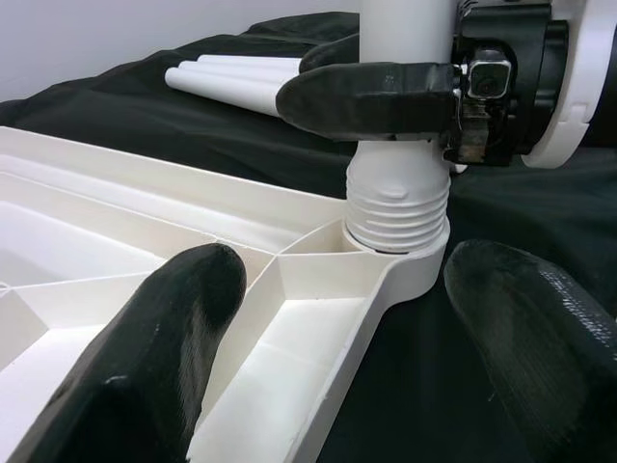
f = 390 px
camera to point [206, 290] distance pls Roughly 8.1 cm.
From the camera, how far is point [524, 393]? Close to 7.0 cm.
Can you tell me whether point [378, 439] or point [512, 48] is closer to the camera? The closer one is point [512, 48].
